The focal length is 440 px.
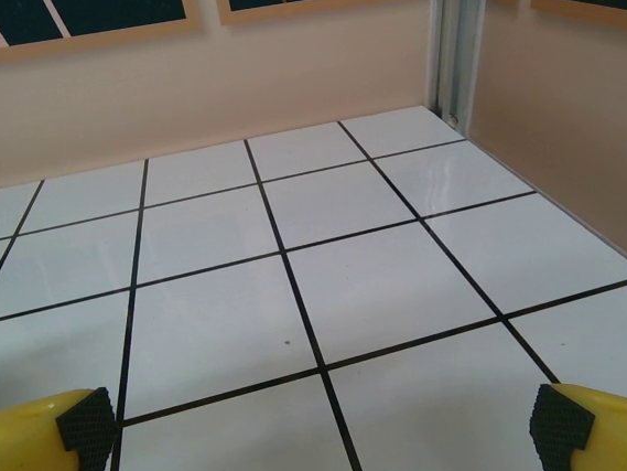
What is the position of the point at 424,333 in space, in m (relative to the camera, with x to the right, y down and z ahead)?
(0.059, 0.052, 0.228)

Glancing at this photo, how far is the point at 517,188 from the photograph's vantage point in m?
0.334

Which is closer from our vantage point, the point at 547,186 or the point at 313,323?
the point at 313,323

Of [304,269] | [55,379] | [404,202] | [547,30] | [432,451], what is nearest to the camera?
[432,451]

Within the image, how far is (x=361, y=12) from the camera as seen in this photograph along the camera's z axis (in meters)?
0.447

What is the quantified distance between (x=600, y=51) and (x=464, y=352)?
0.257 metres

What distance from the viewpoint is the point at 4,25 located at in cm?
37.7

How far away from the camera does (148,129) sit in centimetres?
45.0

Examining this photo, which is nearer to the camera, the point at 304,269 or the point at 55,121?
the point at 304,269

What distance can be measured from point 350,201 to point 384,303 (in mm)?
113

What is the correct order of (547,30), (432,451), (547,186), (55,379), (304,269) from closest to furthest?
(432,451) < (55,379) < (304,269) < (547,30) < (547,186)

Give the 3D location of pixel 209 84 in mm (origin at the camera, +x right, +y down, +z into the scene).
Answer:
(-105, -152, 443)

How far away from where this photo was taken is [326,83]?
1.556ft

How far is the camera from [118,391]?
21.7 cm

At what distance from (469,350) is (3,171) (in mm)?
464

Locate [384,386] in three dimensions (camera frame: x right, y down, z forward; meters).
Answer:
(0.034, 0.072, 0.205)

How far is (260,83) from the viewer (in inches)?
17.97

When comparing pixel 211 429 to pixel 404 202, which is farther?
pixel 404 202

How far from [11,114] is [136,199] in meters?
0.162

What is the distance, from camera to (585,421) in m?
0.075

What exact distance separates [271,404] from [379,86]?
390 millimetres

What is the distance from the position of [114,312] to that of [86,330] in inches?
0.71

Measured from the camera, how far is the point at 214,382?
0.216m
